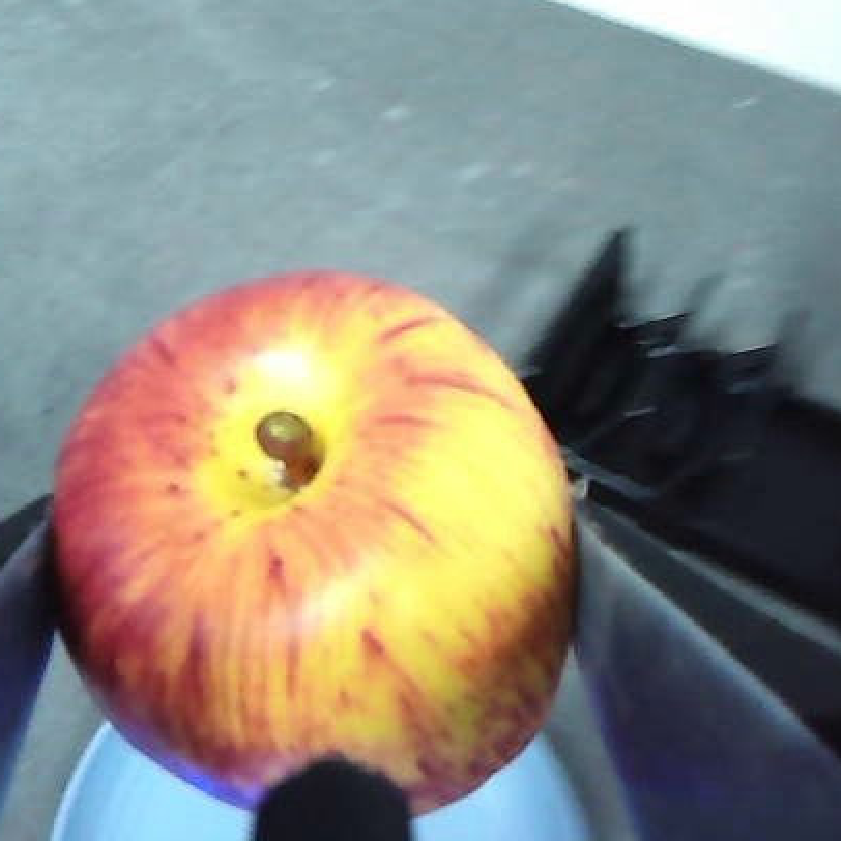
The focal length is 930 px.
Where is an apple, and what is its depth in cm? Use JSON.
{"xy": [313, 520], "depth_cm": 10.5}
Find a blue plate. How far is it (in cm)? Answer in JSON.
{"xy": [121, 794], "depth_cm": 39.1}
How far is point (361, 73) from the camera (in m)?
0.702
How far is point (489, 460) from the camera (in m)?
0.111
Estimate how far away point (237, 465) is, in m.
0.113
